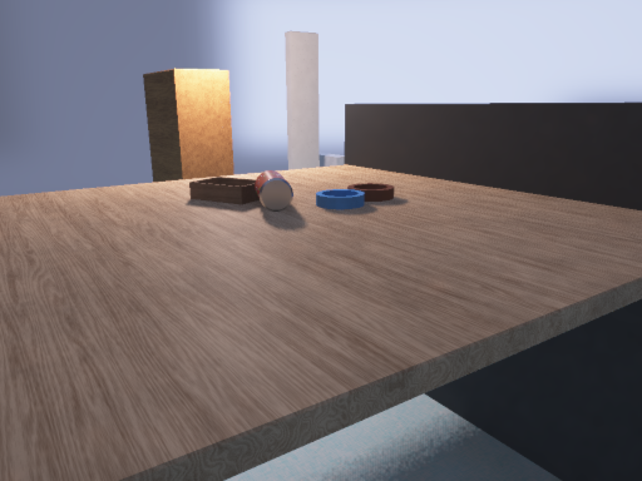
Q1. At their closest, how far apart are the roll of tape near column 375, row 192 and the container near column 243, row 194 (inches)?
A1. 7

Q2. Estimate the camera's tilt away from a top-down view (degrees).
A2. 75

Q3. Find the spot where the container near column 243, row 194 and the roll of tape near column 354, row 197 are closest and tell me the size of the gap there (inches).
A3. 5

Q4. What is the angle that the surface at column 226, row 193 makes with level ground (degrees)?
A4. 90

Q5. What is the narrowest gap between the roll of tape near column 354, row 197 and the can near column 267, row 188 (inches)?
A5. 2

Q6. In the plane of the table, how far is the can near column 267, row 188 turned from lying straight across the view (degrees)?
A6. 79

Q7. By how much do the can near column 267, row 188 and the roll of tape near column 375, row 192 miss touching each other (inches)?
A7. 5

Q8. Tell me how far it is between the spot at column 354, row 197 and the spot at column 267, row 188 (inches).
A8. 7

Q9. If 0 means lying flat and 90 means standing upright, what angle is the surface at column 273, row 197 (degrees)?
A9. 90

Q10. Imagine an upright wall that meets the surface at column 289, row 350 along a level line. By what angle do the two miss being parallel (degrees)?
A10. 90

